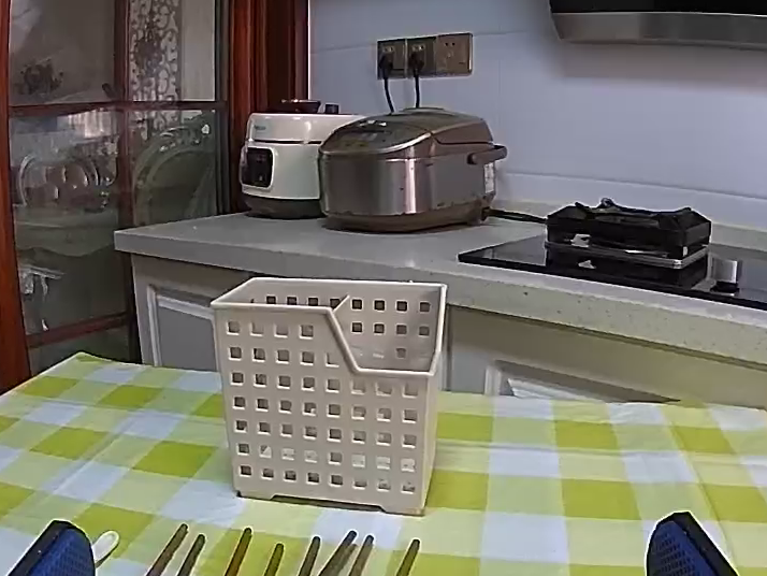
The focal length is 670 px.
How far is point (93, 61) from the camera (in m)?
1.301
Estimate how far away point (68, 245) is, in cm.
135.6
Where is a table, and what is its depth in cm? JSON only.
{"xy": [638, 490], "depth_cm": 47.6}
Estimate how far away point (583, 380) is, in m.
0.735
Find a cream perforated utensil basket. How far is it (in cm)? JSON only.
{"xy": [330, 393], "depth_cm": 43.3}
